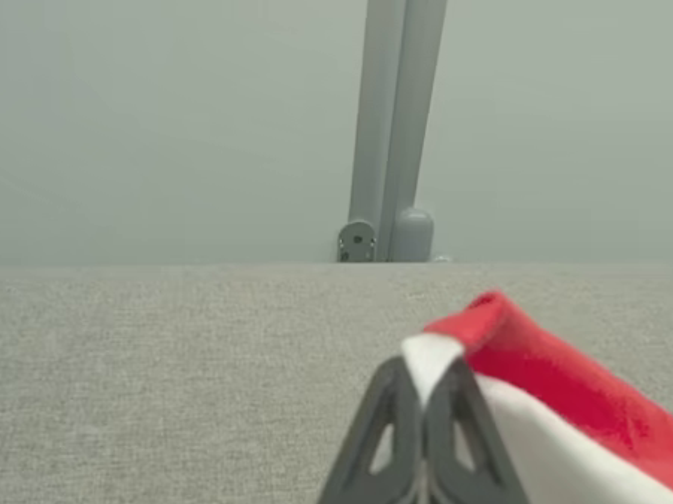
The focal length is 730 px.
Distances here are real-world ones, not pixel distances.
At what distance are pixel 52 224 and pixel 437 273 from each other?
0.403 m

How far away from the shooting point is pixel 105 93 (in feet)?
1.998

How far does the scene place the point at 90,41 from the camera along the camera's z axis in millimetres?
589

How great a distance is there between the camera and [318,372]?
29.2 centimetres

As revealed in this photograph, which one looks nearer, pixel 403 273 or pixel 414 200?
pixel 403 273

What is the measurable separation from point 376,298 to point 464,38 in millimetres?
374

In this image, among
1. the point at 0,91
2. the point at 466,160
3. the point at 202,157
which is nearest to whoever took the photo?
the point at 0,91

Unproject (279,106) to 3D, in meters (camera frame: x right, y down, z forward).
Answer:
(-0.045, -0.121, 0.638)

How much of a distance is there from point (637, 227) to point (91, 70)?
1.824 feet

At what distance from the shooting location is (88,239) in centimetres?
66.8

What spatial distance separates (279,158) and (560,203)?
11.57 inches

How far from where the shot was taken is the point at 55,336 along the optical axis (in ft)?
0.994

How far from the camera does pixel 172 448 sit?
24.7cm

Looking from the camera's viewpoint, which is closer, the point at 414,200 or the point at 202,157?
the point at 202,157

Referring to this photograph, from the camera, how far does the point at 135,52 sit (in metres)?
0.598

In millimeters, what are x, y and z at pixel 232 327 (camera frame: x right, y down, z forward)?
(-44, 33, 318)

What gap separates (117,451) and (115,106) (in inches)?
16.77

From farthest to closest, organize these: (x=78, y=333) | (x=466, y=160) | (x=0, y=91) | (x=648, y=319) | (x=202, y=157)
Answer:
(x=466, y=160) > (x=202, y=157) > (x=0, y=91) > (x=648, y=319) > (x=78, y=333)

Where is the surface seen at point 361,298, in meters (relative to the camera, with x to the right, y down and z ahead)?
(0.013, 0.023, 0.352)

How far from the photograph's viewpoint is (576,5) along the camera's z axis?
649mm

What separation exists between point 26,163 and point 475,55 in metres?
0.388

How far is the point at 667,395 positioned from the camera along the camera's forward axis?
292 millimetres

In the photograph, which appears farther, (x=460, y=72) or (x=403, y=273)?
(x=460, y=72)
